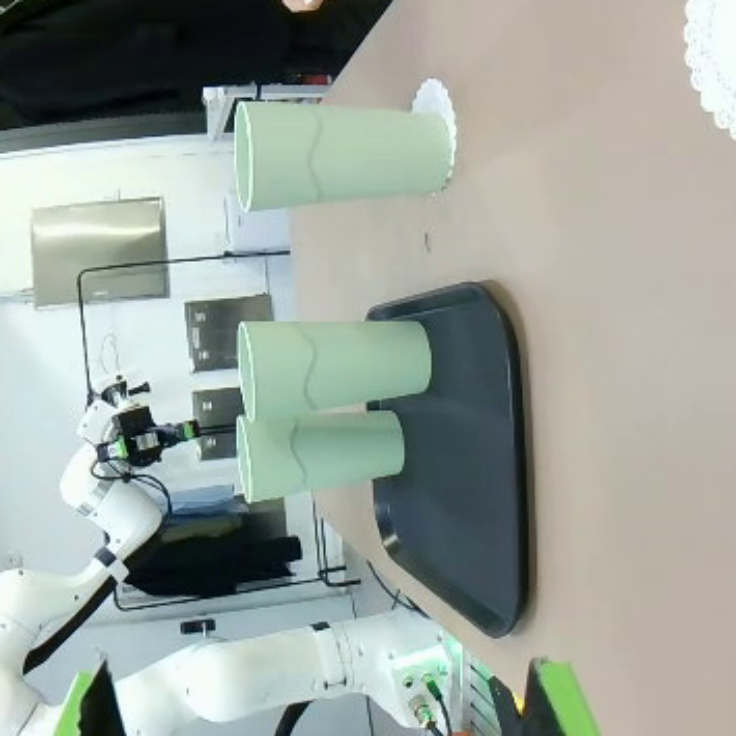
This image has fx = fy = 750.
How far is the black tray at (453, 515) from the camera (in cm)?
62.1
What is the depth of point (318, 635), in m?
1.06
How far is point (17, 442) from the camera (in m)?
4.21
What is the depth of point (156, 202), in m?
4.21
